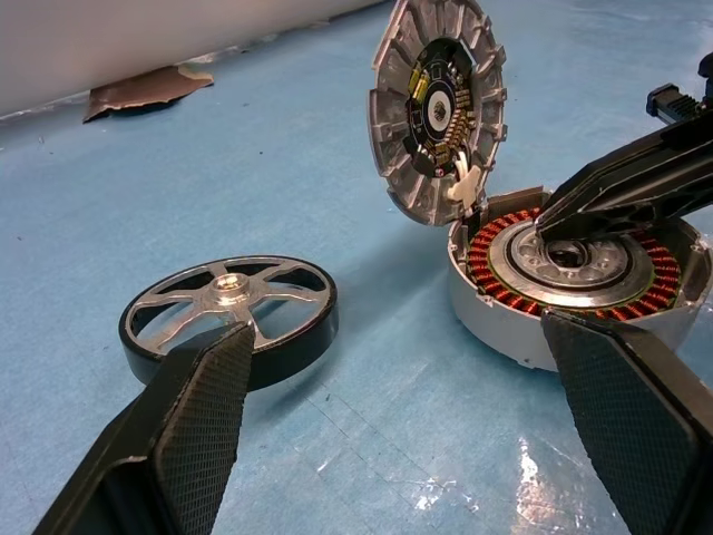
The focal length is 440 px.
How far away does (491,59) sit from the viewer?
176 mm

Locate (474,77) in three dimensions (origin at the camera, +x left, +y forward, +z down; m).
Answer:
(-0.047, 0.179, -0.080)

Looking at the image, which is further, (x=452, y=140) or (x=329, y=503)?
(x=452, y=140)

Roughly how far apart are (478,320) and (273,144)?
0.788ft

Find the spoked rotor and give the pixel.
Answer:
(228,314)

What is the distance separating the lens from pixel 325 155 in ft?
1.07

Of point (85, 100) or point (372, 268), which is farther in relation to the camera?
point (85, 100)

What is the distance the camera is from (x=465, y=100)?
0.596ft

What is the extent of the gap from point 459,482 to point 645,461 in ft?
0.30

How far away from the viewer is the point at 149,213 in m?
0.29

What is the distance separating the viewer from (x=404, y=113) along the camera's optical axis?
0.16m

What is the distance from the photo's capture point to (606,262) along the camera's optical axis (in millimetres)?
168

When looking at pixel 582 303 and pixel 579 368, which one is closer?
pixel 579 368

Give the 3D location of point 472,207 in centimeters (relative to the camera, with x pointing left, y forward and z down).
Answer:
(-5.1, 19.7, -2.9)

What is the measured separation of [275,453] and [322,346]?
42mm

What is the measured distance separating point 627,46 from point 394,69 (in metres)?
0.43

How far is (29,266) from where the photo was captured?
0.26m

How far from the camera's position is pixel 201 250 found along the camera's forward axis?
0.845 ft
